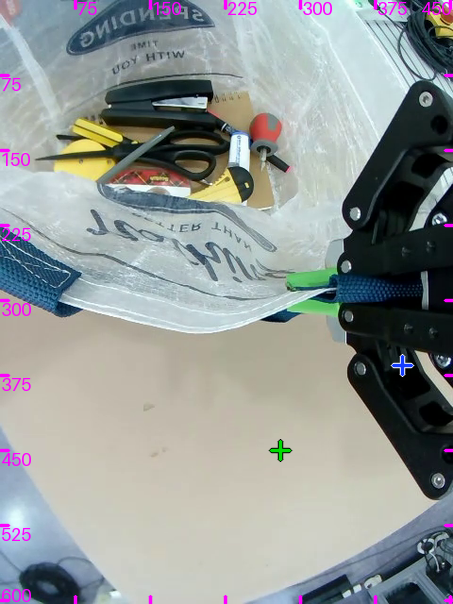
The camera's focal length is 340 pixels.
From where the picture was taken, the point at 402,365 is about 10.2 cm away.
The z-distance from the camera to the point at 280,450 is 38.3 cm.
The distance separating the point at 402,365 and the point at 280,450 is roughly 32.2 cm.
